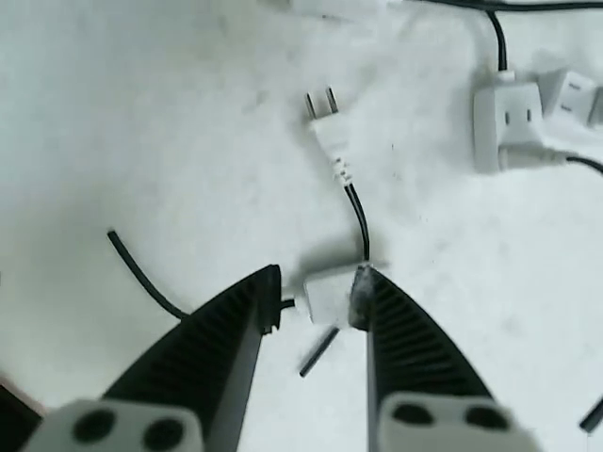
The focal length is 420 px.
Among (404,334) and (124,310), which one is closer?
(404,334)

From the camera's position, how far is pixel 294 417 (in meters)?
0.254

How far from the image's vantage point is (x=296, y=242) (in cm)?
23.8

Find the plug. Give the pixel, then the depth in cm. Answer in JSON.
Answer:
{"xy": [325, 123], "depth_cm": 22.7}

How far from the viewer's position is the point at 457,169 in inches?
9.38

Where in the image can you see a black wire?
(363, 224)

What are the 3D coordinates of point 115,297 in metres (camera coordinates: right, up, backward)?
(-0.107, -0.039, -0.234)

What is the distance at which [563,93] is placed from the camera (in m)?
0.216

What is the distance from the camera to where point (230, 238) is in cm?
23.4

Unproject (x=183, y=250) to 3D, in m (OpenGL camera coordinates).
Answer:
(-0.070, -0.013, -0.233)

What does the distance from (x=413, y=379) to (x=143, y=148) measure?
188 millimetres

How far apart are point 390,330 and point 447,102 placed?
167mm

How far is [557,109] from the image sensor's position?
0.217m

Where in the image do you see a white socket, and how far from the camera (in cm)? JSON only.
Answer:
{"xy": [504, 123], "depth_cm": 21.7}

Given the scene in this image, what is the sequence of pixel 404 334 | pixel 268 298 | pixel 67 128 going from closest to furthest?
1. pixel 404 334
2. pixel 268 298
3. pixel 67 128

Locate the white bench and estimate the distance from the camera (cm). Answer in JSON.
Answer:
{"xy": [142, 123], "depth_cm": 22.2}

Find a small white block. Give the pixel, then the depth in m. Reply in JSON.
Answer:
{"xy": [329, 297], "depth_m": 0.222}

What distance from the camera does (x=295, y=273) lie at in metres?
0.240

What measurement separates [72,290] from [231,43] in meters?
0.157

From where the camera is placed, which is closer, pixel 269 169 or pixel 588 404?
pixel 269 169

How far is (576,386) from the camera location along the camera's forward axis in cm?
26.6

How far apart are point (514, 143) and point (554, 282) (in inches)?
3.66
